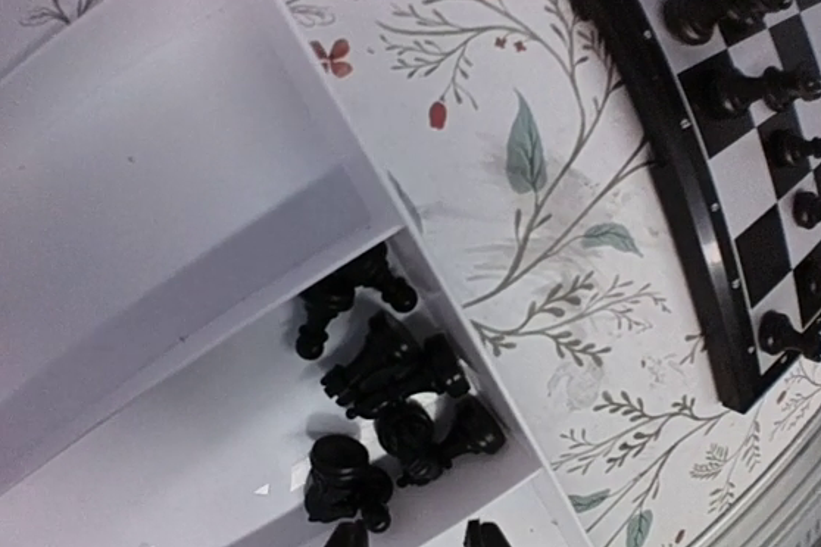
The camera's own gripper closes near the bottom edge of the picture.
The fingertips would draw level with the chessboard at pixel (749,46) after a forward move of 10.9 cm.
Along the gripper's pointing direction, the white shallow tray at pixel (177,177) lies ahead of the fingertips by 6.4 cm.
Of the flowered table cover at pixel (484,93) and the black pawn at pixel (779,335), the one closer to the gripper's fingertips is the flowered table cover.
Taken left-right from the claw, the chessboard at pixel (749,46) is located 12.5 cm to the right.
Compared with the fingertips, the white shallow tray at pixel (177,177) sits off to the side by 6.7 cm to the left.
